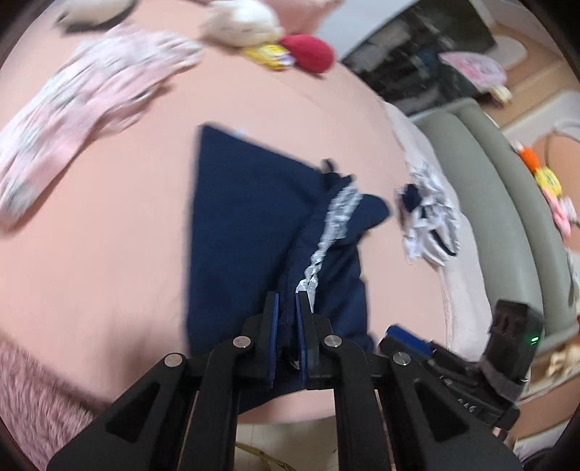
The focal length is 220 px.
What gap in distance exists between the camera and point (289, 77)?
442 mm

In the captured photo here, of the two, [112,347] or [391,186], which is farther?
[391,186]

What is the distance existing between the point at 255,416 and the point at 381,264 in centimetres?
29.1

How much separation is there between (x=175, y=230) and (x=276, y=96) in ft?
1.09

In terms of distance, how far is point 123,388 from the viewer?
0.328 ft

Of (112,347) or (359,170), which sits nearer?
(112,347)

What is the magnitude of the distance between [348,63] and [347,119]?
1659mm

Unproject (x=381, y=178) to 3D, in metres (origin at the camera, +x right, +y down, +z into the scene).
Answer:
(0.229, -0.147, 0.488)

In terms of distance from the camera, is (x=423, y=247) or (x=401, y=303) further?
(x=423, y=247)

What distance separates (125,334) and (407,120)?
4.674ft

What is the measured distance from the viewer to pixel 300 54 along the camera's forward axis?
1.437ft

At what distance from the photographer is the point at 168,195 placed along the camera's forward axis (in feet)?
0.59

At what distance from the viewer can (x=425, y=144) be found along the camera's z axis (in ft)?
3.22

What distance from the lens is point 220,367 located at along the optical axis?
6.1 cm

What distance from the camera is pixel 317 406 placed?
0.19 m

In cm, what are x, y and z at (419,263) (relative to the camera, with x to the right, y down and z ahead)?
(31.0, 5.6, 44.8)

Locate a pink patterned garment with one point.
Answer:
(83, 105)

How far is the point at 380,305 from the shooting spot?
30.6 centimetres
